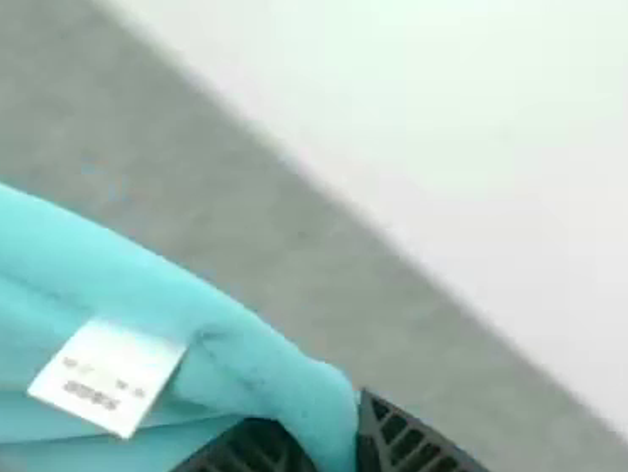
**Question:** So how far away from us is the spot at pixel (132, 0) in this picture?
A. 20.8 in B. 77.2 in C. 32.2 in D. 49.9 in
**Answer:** A

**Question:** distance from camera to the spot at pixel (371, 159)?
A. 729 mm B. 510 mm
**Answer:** B

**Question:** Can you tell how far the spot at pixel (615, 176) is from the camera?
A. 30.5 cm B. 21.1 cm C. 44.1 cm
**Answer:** C

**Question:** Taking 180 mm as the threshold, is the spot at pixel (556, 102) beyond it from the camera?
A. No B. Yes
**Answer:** B

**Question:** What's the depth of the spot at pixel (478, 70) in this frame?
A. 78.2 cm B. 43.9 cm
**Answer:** B

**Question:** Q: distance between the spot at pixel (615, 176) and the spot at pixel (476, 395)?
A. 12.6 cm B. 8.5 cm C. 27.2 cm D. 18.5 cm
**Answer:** D

